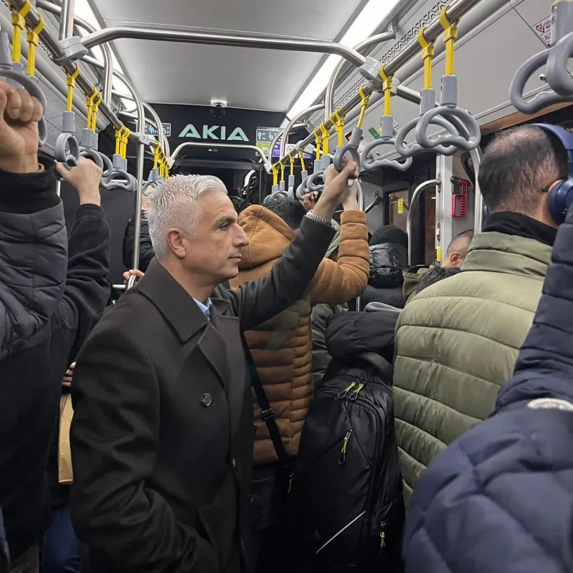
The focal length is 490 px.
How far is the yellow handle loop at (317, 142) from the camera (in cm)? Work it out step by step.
Endpoints: (315, 128), (319, 159)
Actual span ≈ 16.9 cm
Span in pixels = √((319 - 315)² + (159 - 128)²) = 31 px
Depth = focal length · actual span / span in pixels = 490 · 16.9 / 31 = 267.1 cm
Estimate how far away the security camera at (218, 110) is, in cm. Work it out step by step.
Endpoints: (218, 99), (218, 118)
Actual span ≈ 25.2 cm
Span in pixels = 118 - 99 = 19 px
Depth = focal length · actual span / span in pixels = 490 · 25.2 / 19 = 649.9 cm
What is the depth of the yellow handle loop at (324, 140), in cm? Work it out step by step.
Endpoints: (323, 122), (327, 154)
Actual span ≈ 17.0 cm
Span in pixels = √((327 - 323)² + (154 - 122)²) = 32 px
Depth = focal length · actual span / span in pixels = 490 · 17.0 / 32 = 260.3 cm
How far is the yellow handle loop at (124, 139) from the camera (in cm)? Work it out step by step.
Endpoints: (123, 125), (123, 159)
Actual span ≈ 18.9 cm
Span in pixels = 159 - 125 = 34 px
Depth = focal length · actual span / span in pixels = 490 · 18.9 / 34 = 272.4 cm
